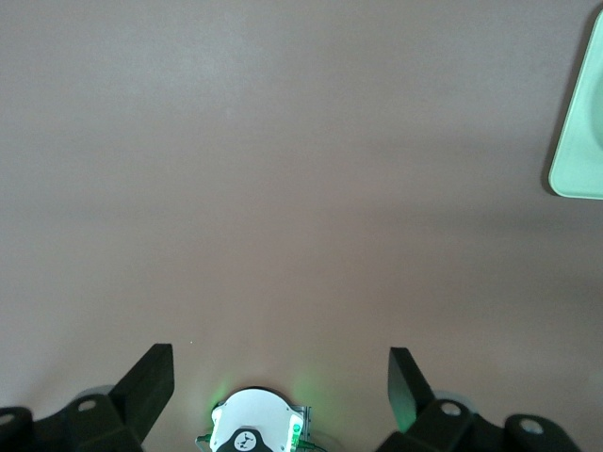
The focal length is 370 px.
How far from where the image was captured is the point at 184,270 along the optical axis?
643 mm

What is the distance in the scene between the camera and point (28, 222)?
0.633 metres

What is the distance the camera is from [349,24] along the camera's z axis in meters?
0.500

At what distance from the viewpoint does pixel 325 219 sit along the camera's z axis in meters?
0.594

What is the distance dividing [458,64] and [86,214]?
2.079 feet

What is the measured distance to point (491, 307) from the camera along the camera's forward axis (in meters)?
0.623

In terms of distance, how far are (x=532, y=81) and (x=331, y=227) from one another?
35.5 centimetres

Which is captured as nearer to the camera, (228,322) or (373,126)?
(373,126)

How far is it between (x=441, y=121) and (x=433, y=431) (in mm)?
513

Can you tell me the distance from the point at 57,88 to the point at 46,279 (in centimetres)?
34.2

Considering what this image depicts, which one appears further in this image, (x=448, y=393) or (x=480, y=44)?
(x=448, y=393)

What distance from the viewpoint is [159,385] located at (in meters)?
0.139

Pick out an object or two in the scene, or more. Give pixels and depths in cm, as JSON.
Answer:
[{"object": "tray", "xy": [579, 131], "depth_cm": 51.8}]

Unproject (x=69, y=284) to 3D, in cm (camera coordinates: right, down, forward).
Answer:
(-43.5, 10.1, 67.0)

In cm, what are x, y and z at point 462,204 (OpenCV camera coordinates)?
(24.7, -4.0, 57.0)

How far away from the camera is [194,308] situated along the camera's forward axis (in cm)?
66.7

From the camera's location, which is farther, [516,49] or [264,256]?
[264,256]

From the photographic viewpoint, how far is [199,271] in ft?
2.105
